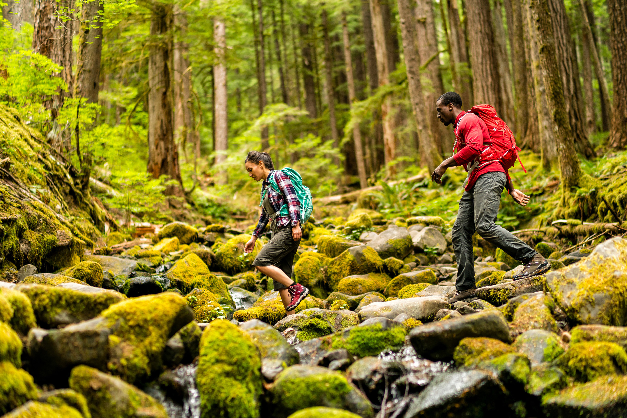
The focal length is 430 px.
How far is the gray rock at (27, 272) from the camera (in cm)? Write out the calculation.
Opposite edges: (16, 278), (36, 267)
True span ≈ 27.0 cm
Span in pixels = √((36 − 16)² + (278 − 267)²) = 23 px
Depth = focal length × true span ÷ span in pixels = 430 × 27.0 ÷ 23 = 504.8 cm
